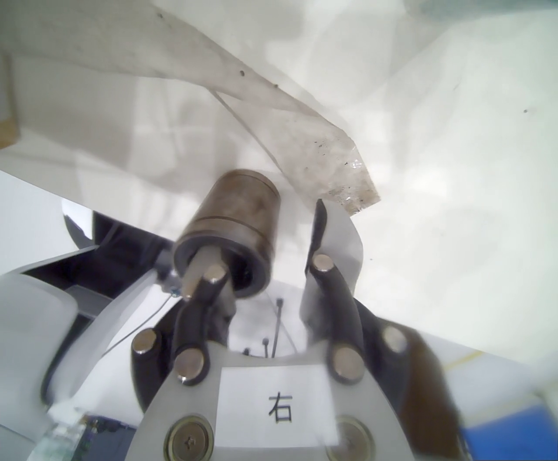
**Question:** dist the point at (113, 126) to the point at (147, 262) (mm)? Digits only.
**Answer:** 683

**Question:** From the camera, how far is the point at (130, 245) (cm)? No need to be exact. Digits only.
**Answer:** 68

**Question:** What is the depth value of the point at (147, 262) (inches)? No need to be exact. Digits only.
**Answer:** 28

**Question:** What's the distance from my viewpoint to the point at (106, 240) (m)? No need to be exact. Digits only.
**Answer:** 0.67

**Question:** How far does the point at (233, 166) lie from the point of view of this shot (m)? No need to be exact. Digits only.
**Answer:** 0.14

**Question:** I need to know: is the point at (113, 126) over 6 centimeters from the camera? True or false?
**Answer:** true

